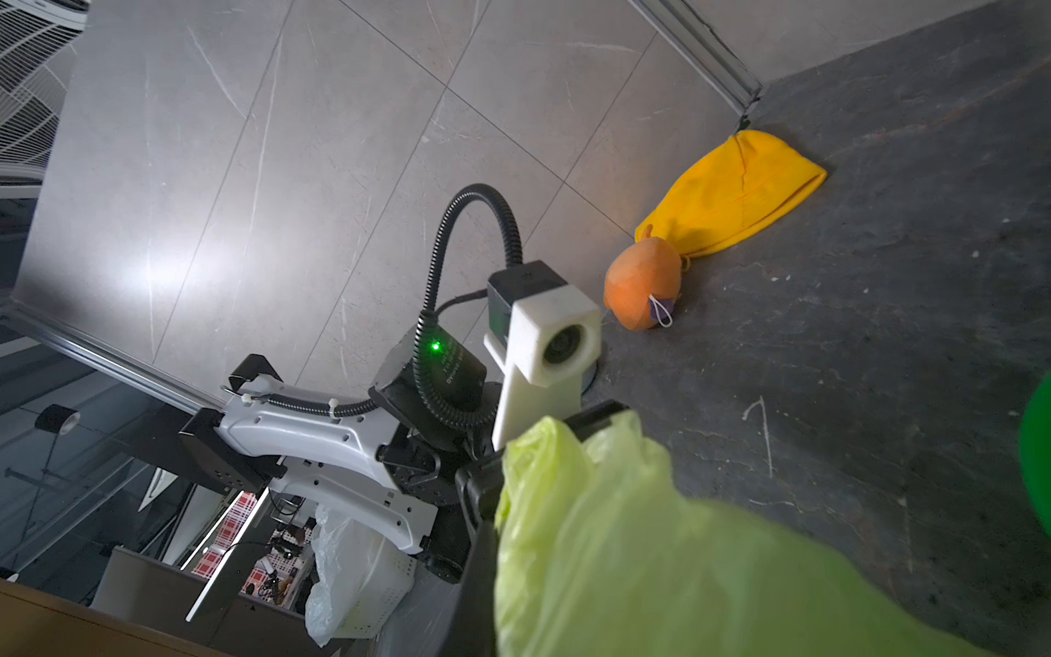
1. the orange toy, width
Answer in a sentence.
The real-world width of the orange toy is close to 0.095m.
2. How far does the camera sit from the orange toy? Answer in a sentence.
The range from the camera to the orange toy is 0.461m.
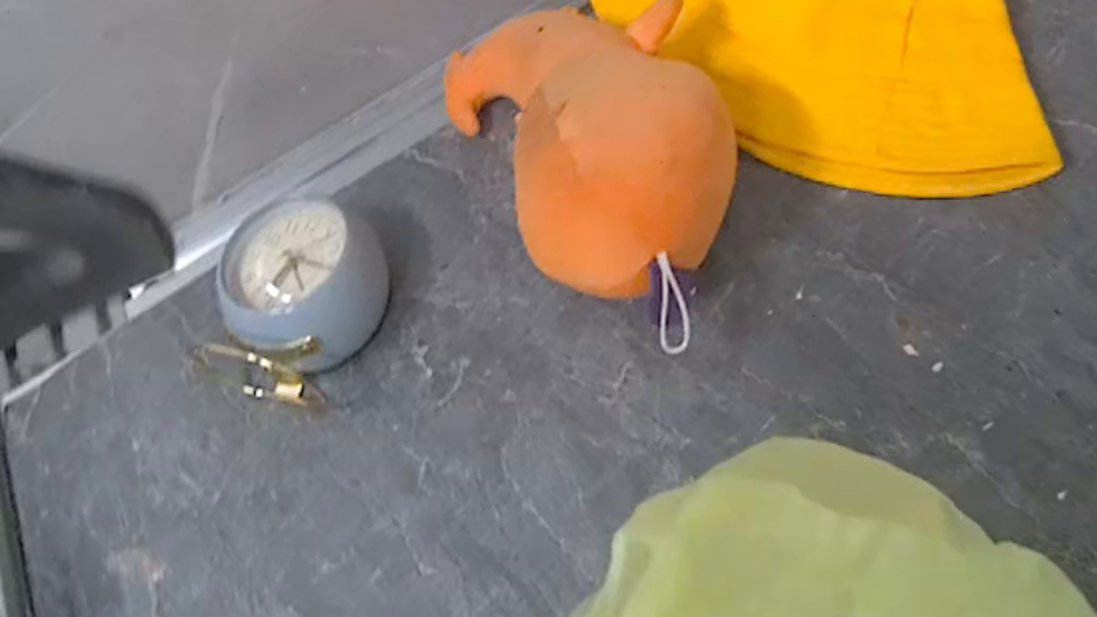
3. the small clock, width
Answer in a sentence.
The real-world width of the small clock is close to 0.086m.
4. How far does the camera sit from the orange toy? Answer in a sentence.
The range from the camera to the orange toy is 0.510m.
